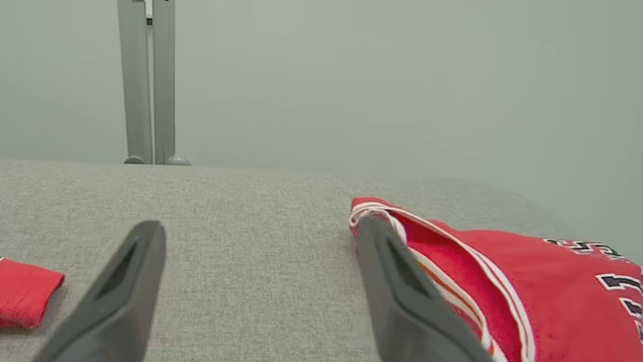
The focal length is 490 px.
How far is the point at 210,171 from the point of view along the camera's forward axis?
1.451 feet

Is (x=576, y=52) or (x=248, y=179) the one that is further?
(x=576, y=52)

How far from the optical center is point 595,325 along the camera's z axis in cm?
28.9

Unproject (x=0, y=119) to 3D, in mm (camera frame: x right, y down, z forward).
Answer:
(-476, -93, 660)

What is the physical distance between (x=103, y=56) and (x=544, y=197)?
28.61 inches

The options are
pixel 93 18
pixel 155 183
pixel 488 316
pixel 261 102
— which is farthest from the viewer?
pixel 261 102

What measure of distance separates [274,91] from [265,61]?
0.05 meters

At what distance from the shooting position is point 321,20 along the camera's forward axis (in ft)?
2.24

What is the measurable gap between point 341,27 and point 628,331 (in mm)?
516

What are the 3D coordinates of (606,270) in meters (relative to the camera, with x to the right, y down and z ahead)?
(0.176, 0.056, 0.329)

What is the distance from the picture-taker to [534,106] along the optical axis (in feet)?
2.56

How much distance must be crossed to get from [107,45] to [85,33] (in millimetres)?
32

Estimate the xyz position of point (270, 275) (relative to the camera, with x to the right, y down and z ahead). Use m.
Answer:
(-0.033, 0.061, 0.309)

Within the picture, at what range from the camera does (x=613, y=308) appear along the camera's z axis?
30.2 centimetres

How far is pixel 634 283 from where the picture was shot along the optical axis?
0.33 meters

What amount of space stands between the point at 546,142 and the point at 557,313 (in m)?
0.57

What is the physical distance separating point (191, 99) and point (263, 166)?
155mm

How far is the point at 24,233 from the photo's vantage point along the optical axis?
0.30 metres

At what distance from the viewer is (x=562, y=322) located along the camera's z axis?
28.9 cm

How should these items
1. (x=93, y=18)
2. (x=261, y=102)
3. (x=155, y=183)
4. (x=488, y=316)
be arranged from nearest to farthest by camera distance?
1. (x=488, y=316)
2. (x=155, y=183)
3. (x=93, y=18)
4. (x=261, y=102)

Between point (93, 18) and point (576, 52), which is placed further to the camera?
point (576, 52)

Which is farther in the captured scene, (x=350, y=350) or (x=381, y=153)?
(x=381, y=153)

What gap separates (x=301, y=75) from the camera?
714mm
